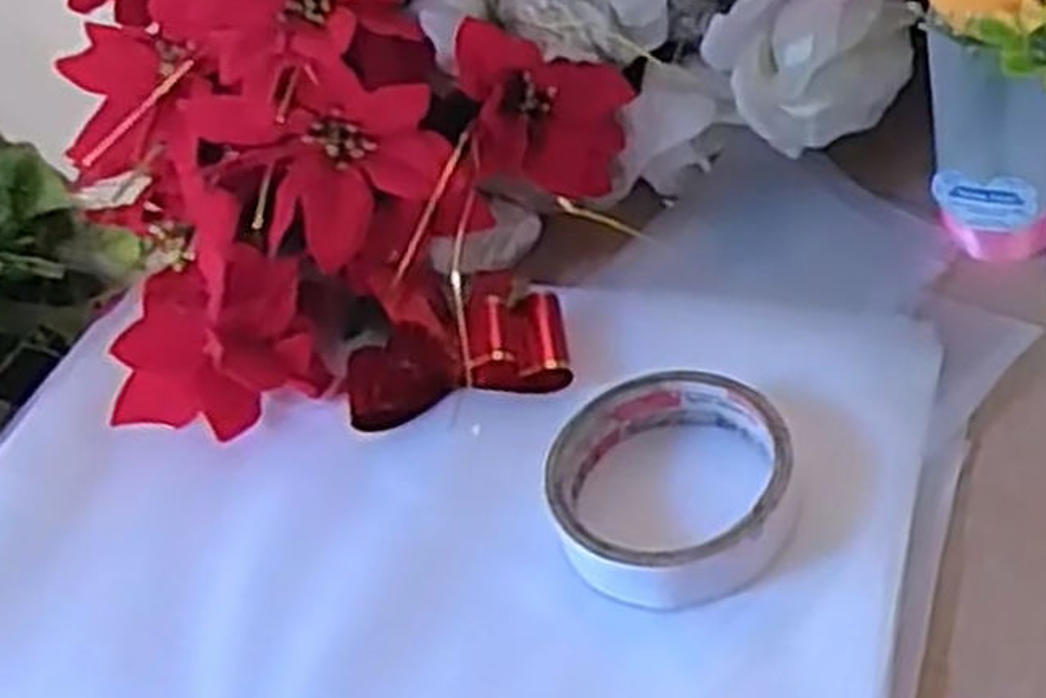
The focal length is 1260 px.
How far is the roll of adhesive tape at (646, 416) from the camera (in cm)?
44.8
